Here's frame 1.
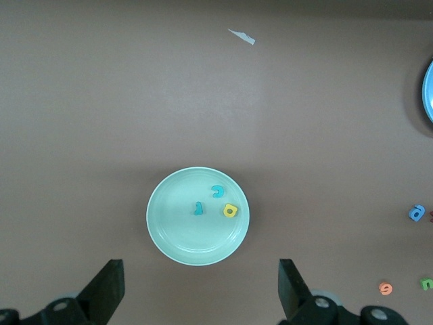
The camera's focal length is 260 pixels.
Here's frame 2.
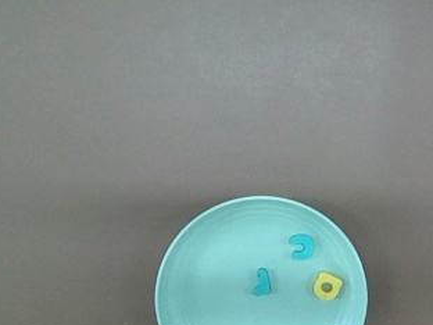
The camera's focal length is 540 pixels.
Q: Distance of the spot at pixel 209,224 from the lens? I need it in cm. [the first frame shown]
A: 52.5 cm
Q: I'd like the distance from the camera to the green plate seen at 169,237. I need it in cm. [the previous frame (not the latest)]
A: 52.0 cm
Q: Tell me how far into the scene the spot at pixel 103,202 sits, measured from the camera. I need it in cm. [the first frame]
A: 51.3 cm
